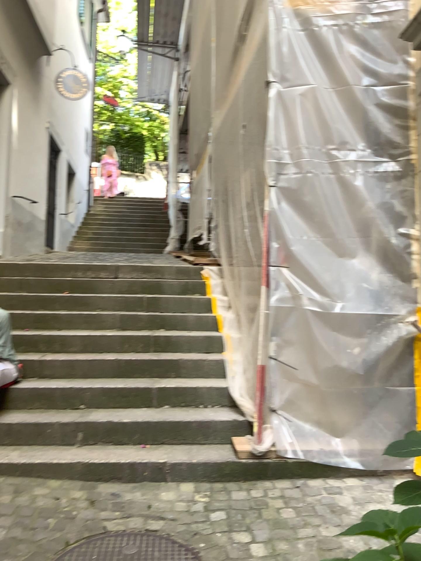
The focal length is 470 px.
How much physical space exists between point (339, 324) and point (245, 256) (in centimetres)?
112

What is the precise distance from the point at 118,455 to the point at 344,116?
2.59m

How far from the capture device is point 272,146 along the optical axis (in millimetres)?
3127

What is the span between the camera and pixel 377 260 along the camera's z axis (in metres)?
2.97

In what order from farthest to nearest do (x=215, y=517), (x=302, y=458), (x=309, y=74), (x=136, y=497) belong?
(x=309, y=74), (x=302, y=458), (x=136, y=497), (x=215, y=517)

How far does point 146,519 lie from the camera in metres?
2.36

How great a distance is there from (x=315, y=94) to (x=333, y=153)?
1.36 feet

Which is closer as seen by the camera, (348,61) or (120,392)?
(348,61)

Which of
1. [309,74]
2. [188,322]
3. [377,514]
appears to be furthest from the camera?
[188,322]

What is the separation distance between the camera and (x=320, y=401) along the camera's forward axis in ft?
9.68

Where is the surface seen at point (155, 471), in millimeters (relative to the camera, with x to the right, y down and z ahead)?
(-332, 1146, 2799)

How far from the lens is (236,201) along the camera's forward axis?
4074 millimetres

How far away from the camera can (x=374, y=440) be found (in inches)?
113

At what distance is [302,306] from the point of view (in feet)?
9.77

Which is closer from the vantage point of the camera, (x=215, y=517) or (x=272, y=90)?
(x=215, y=517)

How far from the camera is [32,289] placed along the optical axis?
15.6ft

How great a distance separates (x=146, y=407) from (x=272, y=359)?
96 cm

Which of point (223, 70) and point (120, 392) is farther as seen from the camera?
point (223, 70)

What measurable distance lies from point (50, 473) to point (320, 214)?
2.29 metres

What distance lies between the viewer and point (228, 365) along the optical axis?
12.4 feet

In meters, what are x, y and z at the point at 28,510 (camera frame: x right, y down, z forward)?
(-0.93, 1.18, 2.38)

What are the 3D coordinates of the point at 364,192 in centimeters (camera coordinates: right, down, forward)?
(98, -55, 301)

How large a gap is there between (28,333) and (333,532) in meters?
2.88
